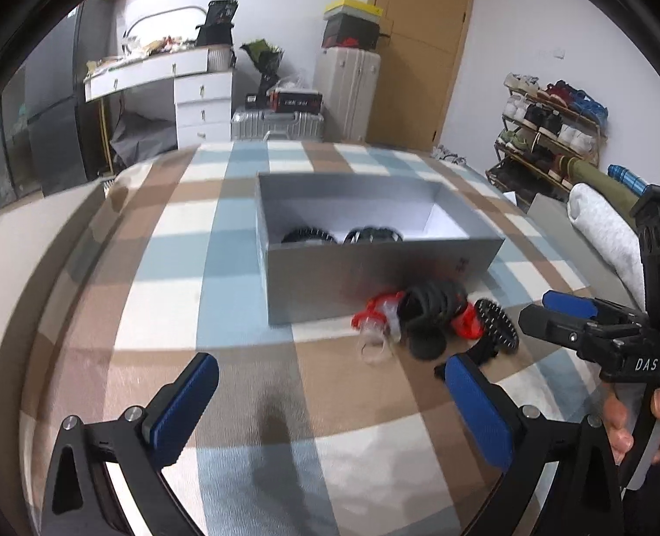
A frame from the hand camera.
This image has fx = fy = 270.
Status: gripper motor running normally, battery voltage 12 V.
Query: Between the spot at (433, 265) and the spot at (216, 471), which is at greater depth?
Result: The spot at (433, 265).
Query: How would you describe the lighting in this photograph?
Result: The scene is brightly and fairly evenly lit.
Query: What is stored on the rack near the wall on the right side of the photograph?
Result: Several pairs of shoes
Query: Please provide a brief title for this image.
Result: Robot Gripper Above a Checked Surface
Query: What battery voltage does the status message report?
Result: The status message reports a battery voltage of 12 V.
